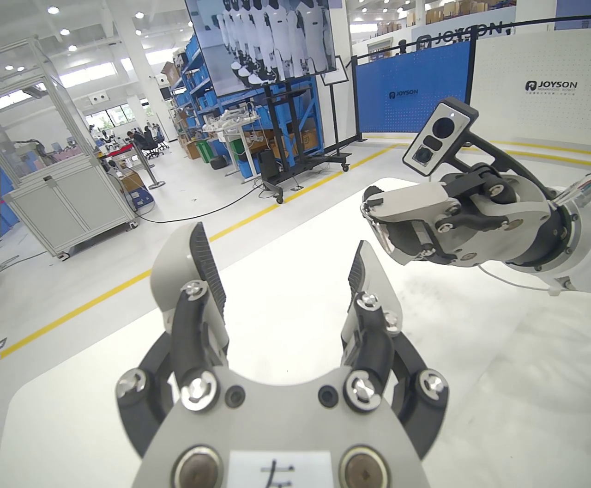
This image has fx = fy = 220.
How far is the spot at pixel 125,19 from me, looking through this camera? 4.09 m
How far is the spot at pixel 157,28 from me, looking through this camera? 4.84 m
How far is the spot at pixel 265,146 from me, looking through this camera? 3.06 m
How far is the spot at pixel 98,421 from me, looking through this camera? 0.28 m
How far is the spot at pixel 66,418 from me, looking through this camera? 0.29 m
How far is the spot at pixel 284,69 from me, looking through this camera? 2.01 m
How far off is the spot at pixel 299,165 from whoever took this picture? 2.69 m
